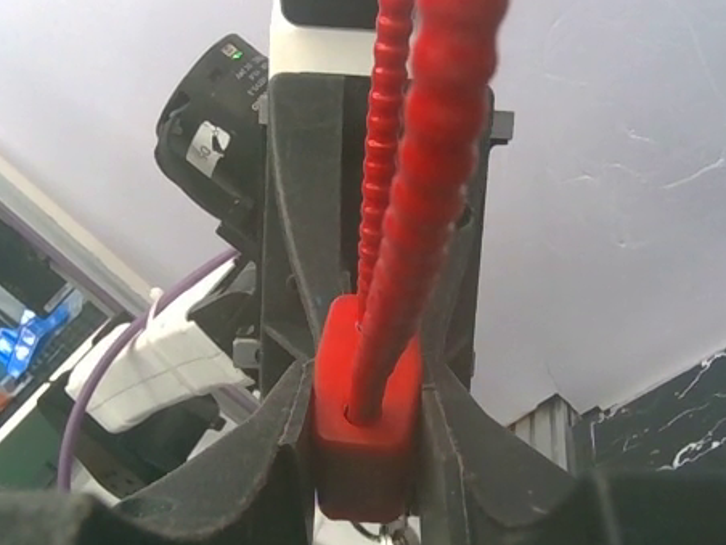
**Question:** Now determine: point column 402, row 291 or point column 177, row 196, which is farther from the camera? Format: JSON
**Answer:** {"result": "point column 177, row 196"}

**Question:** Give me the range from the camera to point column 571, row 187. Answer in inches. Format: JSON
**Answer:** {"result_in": 26.8}

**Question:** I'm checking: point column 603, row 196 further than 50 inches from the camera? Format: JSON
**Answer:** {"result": false}

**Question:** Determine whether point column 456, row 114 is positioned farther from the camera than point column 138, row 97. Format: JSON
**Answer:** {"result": false}

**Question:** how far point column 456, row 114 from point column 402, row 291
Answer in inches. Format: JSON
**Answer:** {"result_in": 1.1}

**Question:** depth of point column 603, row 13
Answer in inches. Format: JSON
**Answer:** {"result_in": 23.5}

